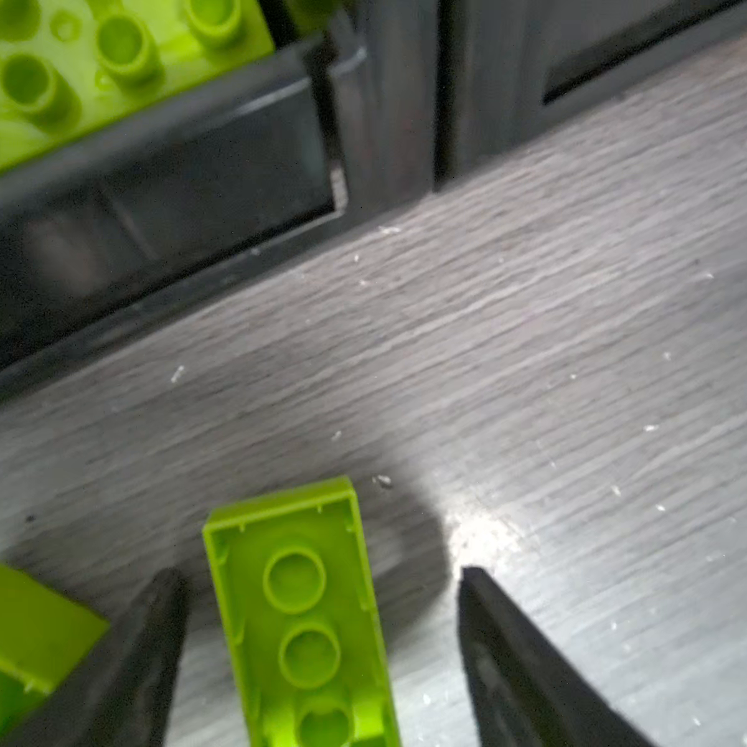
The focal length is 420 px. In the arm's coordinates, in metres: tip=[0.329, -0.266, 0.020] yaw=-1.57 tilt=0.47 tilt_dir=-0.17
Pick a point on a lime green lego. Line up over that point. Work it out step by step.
Lime green lego: at (300, 608)
Where the gripper would land: (313, 595)
Offset right in the image ≈ -0.003 m
Offset up in the image ≈ 0.004 m
Image right, in the arm's axes = (cos(yaw), sin(yaw)) = (cos(-1.57), sin(-1.57)) = (0.001, -1.000)
Image up, in the arm's axes = (-sin(yaw), cos(yaw)) = (1.000, 0.001)
Move = offset right · image right + offset up · image up = -0.003 · (0.001, -1.000) + 0.004 · (1.000, 0.001) = (0.004, 0.003) m
New position = tip + move = (0.329, -0.266) + (0.004, 0.003) = (0.333, -0.263) m
Length of the move = √(0.004² + 0.003²) = 0.005 m
Lined up before moving (within 0.02 m)? 0.005 < 0.02, so yes
